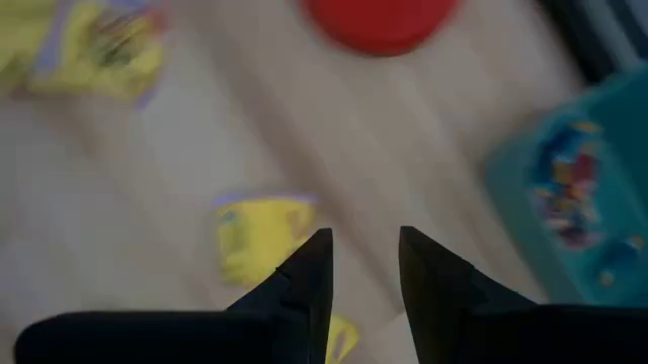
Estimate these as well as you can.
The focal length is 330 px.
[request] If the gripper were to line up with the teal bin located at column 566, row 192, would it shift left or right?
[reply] right
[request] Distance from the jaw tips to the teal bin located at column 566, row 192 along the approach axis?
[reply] approx. 0.165 m
